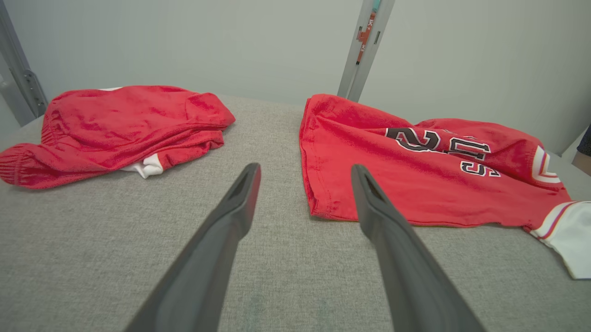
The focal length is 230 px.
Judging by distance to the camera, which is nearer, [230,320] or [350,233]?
[230,320]

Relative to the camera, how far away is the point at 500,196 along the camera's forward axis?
283mm

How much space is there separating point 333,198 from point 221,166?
127mm

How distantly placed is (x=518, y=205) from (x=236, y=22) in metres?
0.702

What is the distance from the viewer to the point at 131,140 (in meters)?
0.232

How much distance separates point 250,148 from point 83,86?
770 millimetres

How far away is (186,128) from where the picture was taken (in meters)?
0.247

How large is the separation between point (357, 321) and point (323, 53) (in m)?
0.661

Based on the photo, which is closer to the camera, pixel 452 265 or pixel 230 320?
pixel 230 320

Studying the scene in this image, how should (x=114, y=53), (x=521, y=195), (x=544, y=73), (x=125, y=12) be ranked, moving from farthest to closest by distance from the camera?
1. (x=544, y=73)
2. (x=114, y=53)
3. (x=125, y=12)
4. (x=521, y=195)

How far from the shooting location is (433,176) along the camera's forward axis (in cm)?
29.7

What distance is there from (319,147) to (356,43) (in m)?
0.491

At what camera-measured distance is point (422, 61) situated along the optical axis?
0.683 meters

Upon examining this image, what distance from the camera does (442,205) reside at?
0.251 meters

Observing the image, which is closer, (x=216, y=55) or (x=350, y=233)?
(x=350, y=233)

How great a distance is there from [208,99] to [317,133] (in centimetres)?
15.4

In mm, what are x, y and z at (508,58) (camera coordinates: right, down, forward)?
(677, -318, 683)

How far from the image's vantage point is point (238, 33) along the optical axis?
0.622 meters

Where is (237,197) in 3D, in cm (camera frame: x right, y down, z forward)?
(-2.1, 1.4, 8.4)

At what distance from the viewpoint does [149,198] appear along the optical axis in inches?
8.06

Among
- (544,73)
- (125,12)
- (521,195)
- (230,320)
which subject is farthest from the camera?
(544,73)

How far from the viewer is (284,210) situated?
21.8 cm

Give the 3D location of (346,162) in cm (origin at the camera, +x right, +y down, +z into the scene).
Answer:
(6.6, 0.4, 29.0)
